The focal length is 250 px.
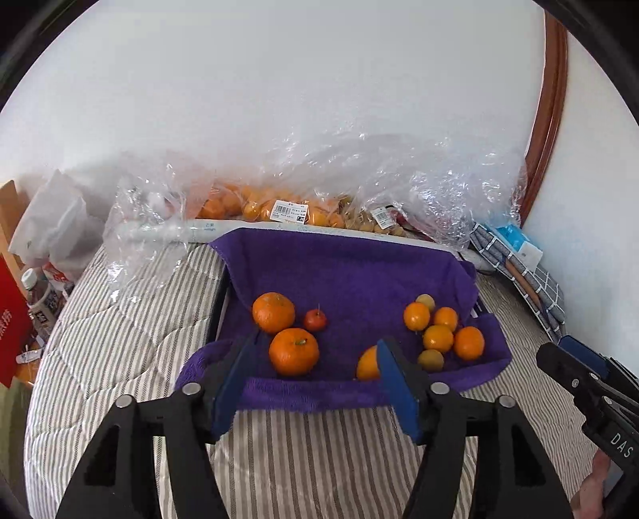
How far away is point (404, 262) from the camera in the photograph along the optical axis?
34.5 cm

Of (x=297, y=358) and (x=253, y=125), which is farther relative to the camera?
(x=253, y=125)

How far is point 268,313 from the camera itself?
221mm

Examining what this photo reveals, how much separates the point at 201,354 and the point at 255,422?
7.3 cm

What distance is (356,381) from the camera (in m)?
0.180

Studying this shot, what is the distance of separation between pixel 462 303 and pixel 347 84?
0.408 meters

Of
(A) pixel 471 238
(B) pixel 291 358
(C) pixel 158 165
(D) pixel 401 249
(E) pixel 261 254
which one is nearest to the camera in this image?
(B) pixel 291 358

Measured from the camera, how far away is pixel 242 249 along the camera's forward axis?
0.951 ft

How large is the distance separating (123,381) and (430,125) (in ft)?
2.053

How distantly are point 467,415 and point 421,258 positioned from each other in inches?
12.41

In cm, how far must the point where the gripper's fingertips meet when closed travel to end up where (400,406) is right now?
6.2

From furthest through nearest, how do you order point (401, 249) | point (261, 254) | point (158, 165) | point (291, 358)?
point (401, 249) → point (261, 254) → point (158, 165) → point (291, 358)

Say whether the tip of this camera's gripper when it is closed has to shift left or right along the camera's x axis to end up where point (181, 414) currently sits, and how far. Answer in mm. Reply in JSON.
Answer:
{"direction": "left", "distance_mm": 41}

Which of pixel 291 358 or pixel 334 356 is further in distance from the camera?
pixel 334 356

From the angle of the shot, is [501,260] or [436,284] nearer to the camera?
[436,284]

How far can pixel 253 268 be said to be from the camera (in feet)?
0.960

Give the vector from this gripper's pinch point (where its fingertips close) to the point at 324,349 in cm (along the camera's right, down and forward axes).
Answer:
(0.9, 3.7, 10.4)

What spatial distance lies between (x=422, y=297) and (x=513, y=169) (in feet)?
0.936

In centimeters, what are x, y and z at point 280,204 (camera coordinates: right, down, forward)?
(-5.7, -11.7, 38.5)

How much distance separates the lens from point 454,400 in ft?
0.216

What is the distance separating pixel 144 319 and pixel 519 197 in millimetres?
542

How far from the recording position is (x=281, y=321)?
0.223m

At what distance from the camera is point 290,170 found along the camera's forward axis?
395 mm

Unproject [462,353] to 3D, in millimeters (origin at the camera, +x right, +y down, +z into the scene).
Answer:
(164, 86, 230)

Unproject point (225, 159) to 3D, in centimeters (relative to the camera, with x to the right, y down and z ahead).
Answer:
(-16.4, -21.3, 38.9)

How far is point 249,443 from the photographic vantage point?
15.9cm

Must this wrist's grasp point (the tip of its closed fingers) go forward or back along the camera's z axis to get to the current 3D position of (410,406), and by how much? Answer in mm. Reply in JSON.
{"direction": "back", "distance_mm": 61}
